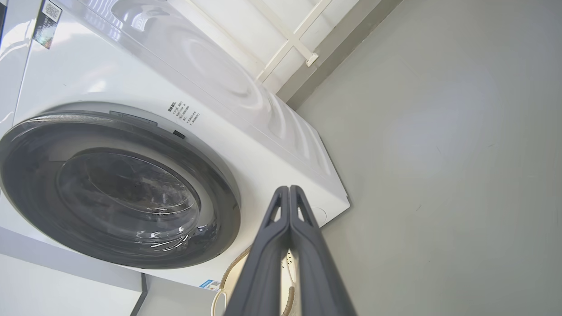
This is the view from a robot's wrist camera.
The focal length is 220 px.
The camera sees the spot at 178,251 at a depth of 54.5 cm.
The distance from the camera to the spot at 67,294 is 120.3 cm.
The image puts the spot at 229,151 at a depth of 42.5 cm.
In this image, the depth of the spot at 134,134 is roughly 33.7 cm.
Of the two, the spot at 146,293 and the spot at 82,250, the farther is the spot at 146,293.
